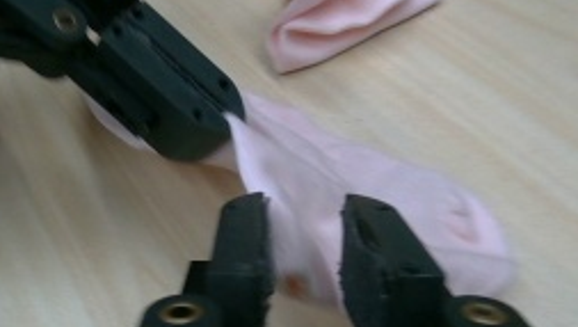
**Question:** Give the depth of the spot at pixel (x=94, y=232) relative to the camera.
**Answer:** Its depth is about 175 millimeters.

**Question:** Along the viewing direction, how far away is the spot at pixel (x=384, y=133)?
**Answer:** That's 190 millimeters.

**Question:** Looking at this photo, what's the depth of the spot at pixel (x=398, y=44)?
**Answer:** Looks like 218 millimeters.

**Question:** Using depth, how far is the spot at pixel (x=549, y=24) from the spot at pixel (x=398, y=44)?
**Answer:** They're about 62 millimeters apart.

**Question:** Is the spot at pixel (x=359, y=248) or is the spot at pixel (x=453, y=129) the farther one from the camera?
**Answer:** Probably the spot at pixel (x=453, y=129).

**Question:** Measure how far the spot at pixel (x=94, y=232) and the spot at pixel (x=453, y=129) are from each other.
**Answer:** It's about 137 millimeters.

